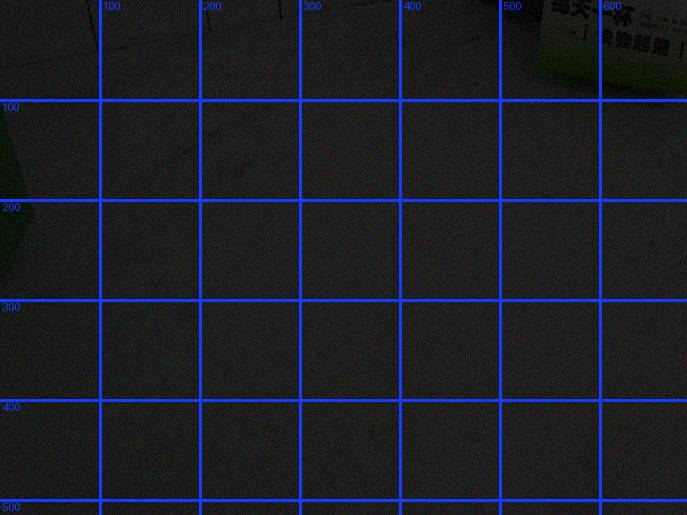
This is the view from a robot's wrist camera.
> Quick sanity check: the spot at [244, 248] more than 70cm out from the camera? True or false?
False
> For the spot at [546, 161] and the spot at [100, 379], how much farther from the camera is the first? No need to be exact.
~10cm
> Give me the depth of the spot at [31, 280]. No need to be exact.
~38cm
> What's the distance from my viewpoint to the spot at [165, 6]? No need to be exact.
~59cm
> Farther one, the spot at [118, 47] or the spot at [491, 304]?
The spot at [118, 47]
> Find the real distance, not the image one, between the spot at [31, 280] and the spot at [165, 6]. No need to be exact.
~29cm
